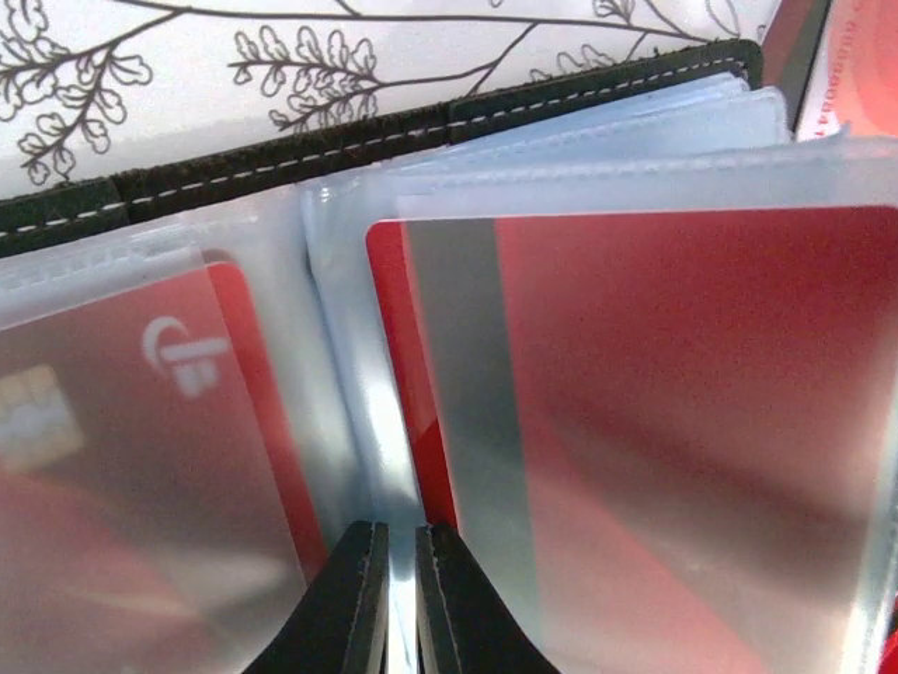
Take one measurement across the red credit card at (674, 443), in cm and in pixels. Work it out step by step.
True size ~ 5.4 cm
Endpoints: (415, 451), (884, 437)
Apparent size = sqrt((884 - 415)**2 + (451 - 437)**2) = 469 px
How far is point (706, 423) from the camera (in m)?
0.065
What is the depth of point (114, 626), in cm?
7.8
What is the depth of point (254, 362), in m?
0.078
